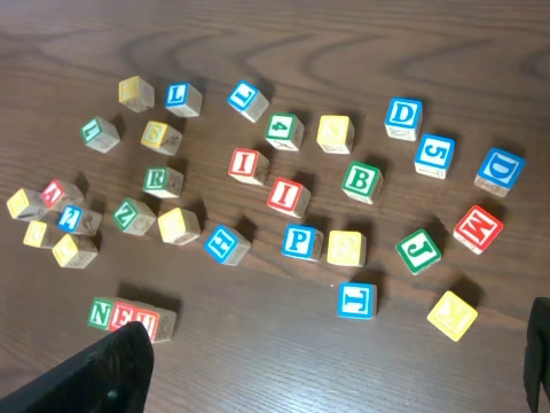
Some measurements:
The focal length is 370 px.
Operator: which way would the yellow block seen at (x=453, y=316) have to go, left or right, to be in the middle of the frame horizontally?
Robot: left
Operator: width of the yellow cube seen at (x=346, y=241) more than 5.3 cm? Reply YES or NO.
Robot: NO
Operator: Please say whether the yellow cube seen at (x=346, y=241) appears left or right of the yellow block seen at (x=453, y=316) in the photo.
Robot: left
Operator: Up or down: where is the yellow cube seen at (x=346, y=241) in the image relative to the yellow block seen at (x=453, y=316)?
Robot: up
